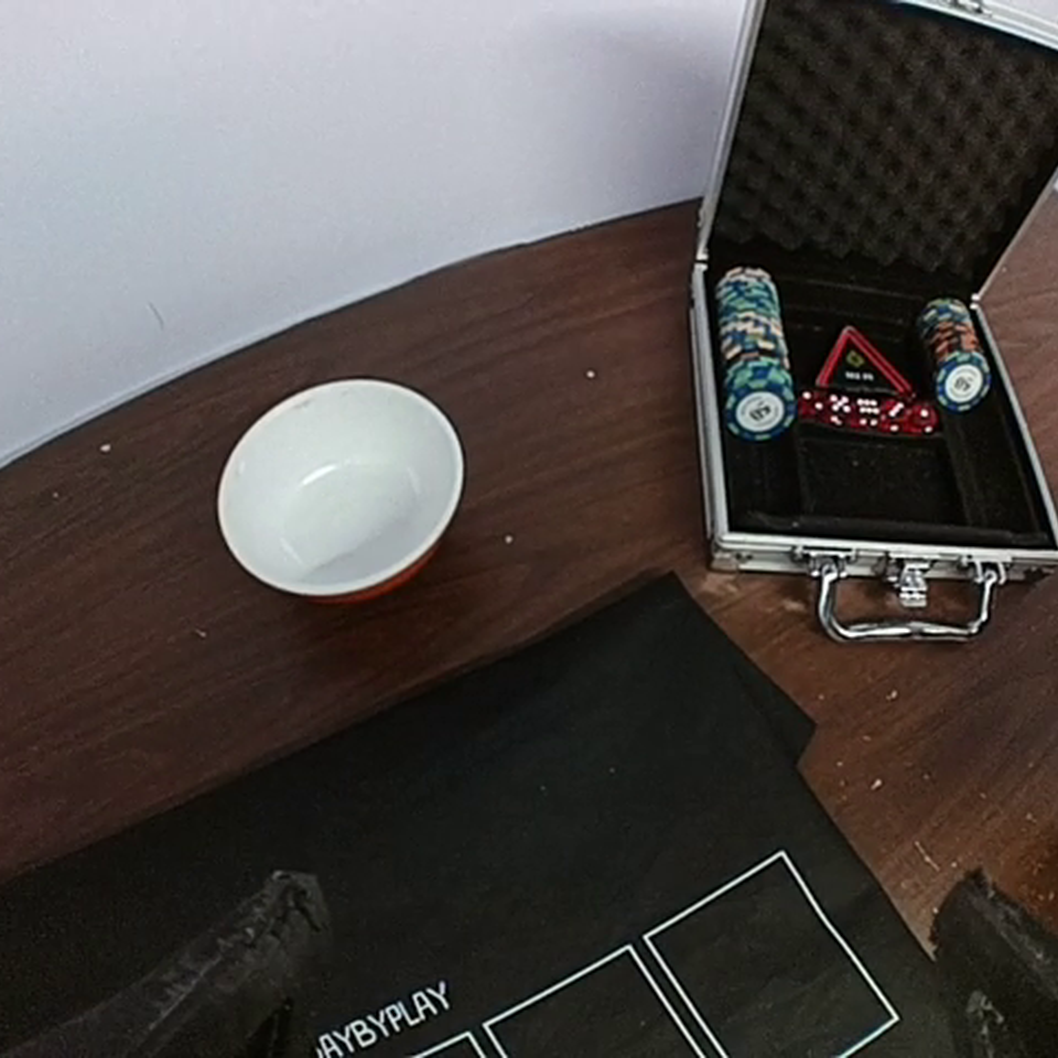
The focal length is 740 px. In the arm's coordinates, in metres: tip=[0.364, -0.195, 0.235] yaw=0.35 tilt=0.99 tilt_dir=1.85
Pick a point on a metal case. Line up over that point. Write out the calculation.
Metal case: pixel (748, 549)
Going straight down, the gripper lands at: (583, 951)
Offset right in the image ≈ 0.075 m
Offset up in the image ≈ 0.182 m
Image right, in the arm's axes = (cos(yaw), sin(yaw)) = (cos(0.35), sin(0.35)) = (0.939, 0.343)
Image up, in the arm's axes = (-sin(yaw), cos(yaw)) = (-0.343, 0.939)
Move = offset right × image right + offset up × image up = 0.075 × (0.939, 0.343) + 0.182 × (-0.343, 0.939) = (0.008, 0.197) m
Goal = tip + move = (0.364, -0.195) + (0.008, 0.197) = (0.372, 0.002) m
Length of the move = √(0.008² + 0.197²) = 0.197 m
Lined up before the move (within 0.02 m)? 0.197 ≥ 0.02, so no
